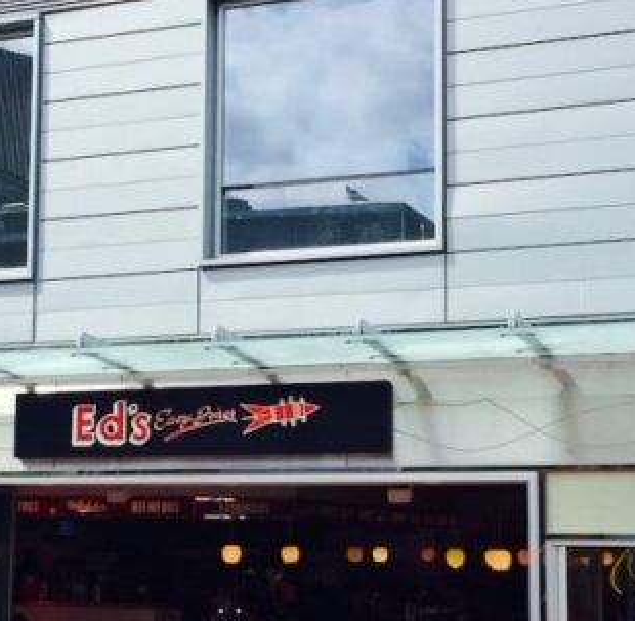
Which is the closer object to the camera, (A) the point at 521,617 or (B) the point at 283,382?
(B) the point at 283,382

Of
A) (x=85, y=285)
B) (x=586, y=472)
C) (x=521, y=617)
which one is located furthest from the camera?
(x=521, y=617)

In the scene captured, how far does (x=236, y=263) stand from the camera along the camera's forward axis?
1263 cm

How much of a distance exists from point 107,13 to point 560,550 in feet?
22.1

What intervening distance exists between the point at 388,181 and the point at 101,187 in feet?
9.23

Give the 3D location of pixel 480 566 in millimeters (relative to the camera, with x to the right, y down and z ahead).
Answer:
(2286, 3590, 19178)

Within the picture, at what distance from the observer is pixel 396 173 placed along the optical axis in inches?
490

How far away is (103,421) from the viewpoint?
12734 millimetres

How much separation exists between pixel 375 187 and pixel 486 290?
148 centimetres

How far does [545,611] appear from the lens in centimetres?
1108

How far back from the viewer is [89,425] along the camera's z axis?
1278cm

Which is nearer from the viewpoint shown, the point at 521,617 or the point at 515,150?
the point at 515,150

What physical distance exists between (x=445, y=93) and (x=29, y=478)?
5261 mm

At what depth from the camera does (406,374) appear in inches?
466

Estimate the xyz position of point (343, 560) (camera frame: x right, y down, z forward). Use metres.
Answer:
(0.39, 3.75, 20.53)

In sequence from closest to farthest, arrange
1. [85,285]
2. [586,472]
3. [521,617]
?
[586,472] < [85,285] < [521,617]

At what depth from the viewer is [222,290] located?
41.6 feet

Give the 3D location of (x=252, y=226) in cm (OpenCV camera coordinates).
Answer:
(-60, -77, 1284)

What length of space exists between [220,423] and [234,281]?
1.32 meters

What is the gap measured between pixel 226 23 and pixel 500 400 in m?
4.60

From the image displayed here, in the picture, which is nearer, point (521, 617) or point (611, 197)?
point (611, 197)

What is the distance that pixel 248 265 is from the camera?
12607mm

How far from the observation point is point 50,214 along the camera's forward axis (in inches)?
528
